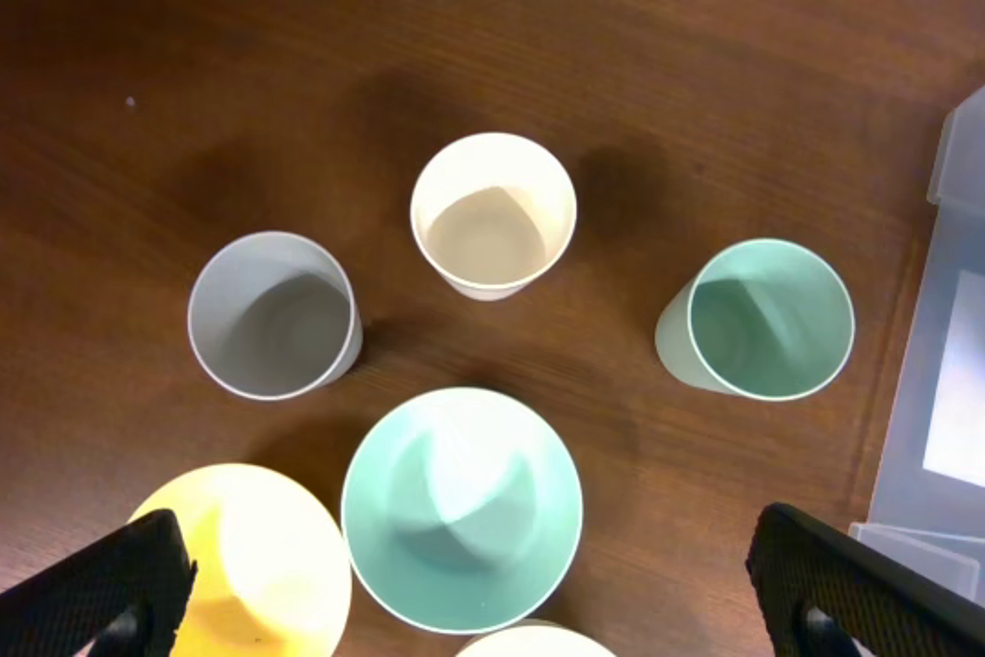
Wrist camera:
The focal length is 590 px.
Question: Estimate how far the yellow bowl at column 261, row 531 sits to the left or right of the gripper tips. Measure in cm.
Answer: 12.2cm to the left

Question: Q: lateral offset of the green cup at column 460, row 500 from the end effector's fingertips. Measure in cm.
Answer: 0.9cm to the left

Question: How far must I push the gripper forward so the fingertips line up with the green cup at column 460, row 500 (cm)?
Answer: about 19.1cm

